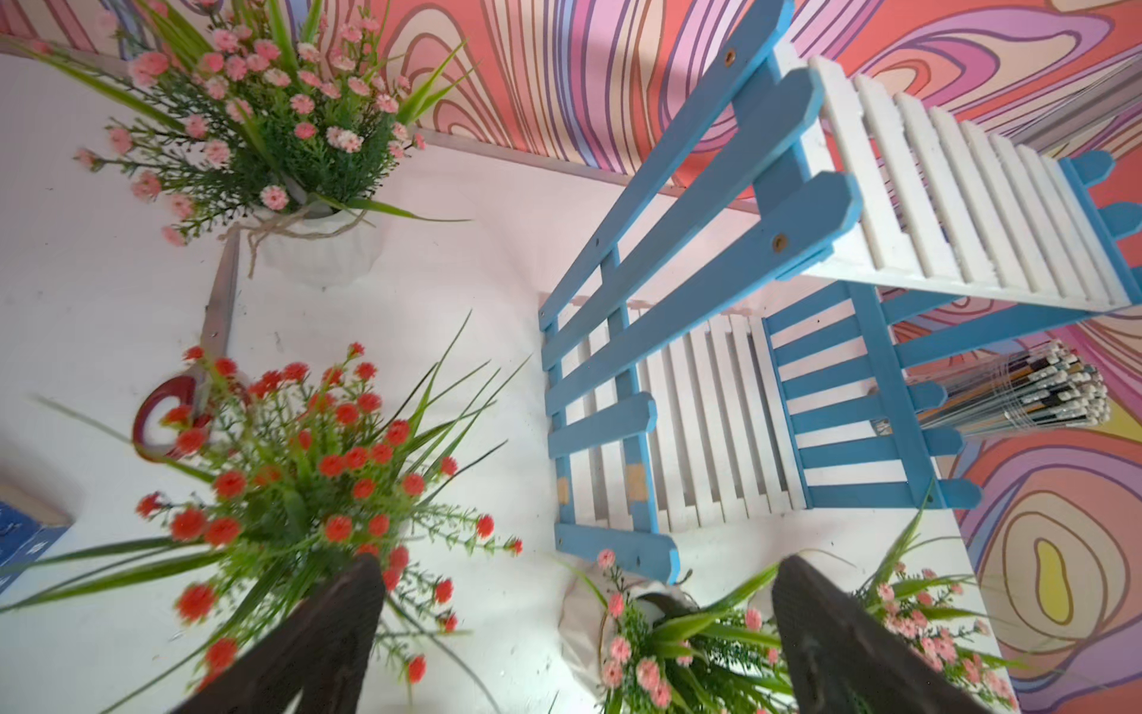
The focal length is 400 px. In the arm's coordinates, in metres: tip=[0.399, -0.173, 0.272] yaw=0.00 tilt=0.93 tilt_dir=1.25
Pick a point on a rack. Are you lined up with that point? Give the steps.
Rack: at (759, 405)
Going straight down, the gripper lands at: (445, 542)
Gap right in the picture ≈ 0.328 m
Gap up in the picture ≈ 0.131 m
Picture right, in the arm's axes = (cos(yaw), sin(yaw)) = (cos(0.00), sin(0.00)) = (1.000, 0.000)
Picture up, in the arm's axes = (-sin(yaw), cos(yaw)) = (0.000, 1.000)
Move = gap right × picture right + gap up × picture up = 0.328 × (1.000, 0.000) + 0.131 × (0.000, 1.000) = (0.328, 0.131) m
Target = tip + move = (0.399, -0.173) + (0.328, 0.131) = (0.727, -0.042) m
Distance to move = √(0.328² + 0.131²) = 0.353 m
Lined up (within 0.02 m)? 0.353 ≥ 0.02, so no
